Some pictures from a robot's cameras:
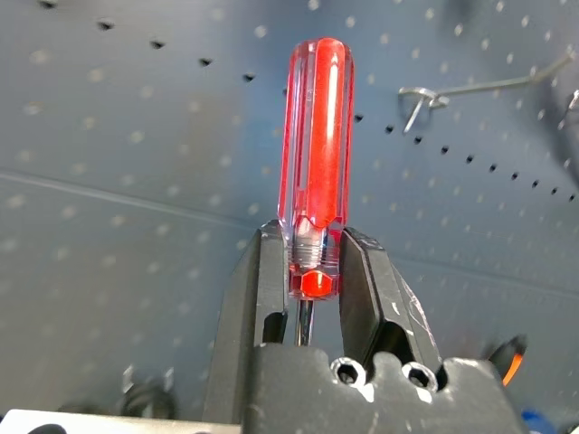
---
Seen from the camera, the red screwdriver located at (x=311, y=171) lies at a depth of 0.120 m.
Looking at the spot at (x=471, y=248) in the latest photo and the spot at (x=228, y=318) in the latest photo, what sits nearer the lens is the spot at (x=228, y=318) in the latest photo.
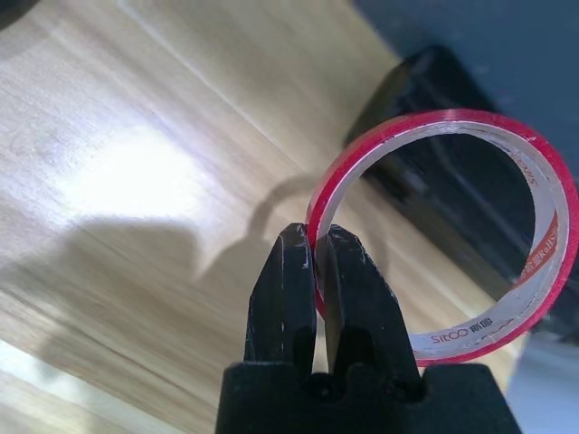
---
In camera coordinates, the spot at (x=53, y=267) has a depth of 0.143 m.
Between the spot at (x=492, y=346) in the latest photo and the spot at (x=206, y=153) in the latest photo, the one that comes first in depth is the spot at (x=492, y=346) in the latest photo.
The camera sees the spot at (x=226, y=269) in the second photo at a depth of 0.170 m.
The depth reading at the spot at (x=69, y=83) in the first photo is 0.179 m.
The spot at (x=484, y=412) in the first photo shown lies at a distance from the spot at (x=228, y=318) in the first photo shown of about 0.050 m.
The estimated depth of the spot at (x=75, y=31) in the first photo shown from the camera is 0.175 m.
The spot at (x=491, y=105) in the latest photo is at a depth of 0.209 m.
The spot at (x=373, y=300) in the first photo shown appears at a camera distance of 0.085 m.
